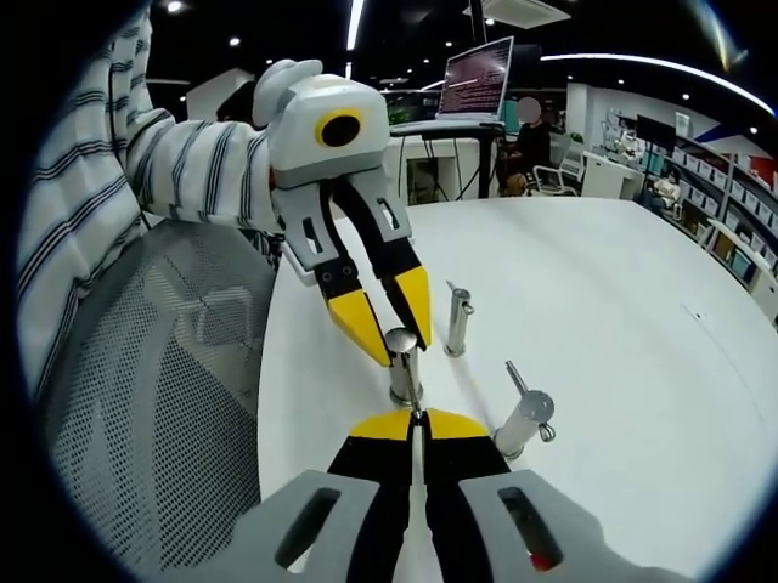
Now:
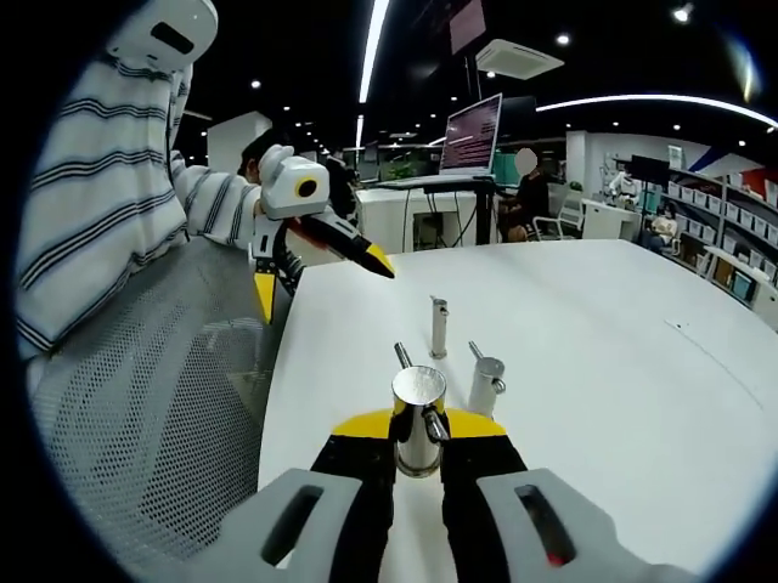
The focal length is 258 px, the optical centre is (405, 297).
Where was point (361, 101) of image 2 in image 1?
[349, 47]
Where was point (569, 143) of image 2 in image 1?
[570, 95]
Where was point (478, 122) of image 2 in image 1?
[482, 65]
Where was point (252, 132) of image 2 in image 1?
[232, 87]
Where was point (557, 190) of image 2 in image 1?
[559, 140]
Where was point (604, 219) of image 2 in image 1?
[606, 173]
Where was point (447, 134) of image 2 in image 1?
[446, 77]
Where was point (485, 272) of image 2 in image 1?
[497, 233]
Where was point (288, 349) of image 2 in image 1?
[273, 345]
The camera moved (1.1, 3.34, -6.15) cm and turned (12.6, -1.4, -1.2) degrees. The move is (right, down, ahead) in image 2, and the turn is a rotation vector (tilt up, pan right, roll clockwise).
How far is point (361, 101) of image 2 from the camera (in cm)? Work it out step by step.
In image 1: (349, 47)
Lens distortion: too large to triangulate
Estimated depth ≈ 395.2 cm
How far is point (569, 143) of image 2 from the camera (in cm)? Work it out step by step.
In image 1: (570, 95)
Lens distortion: too large to triangulate
Estimated depth ≈ 423.8 cm
